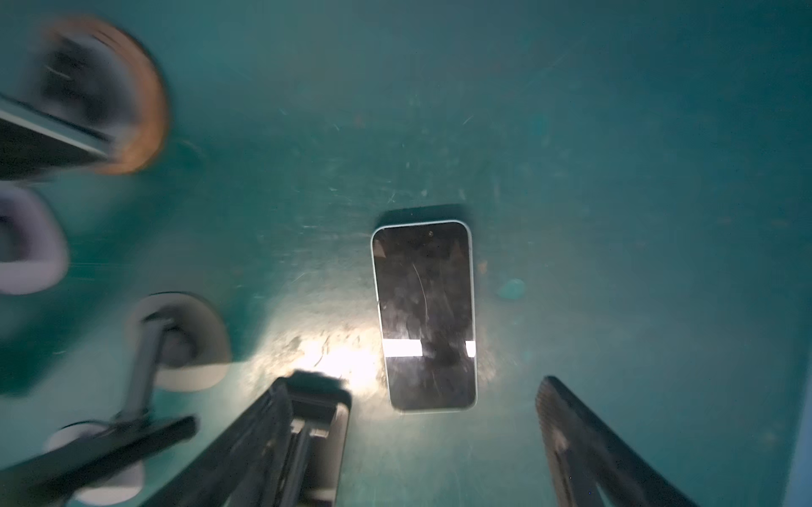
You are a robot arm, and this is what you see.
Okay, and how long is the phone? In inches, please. 5.9
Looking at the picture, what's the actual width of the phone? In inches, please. 2.9
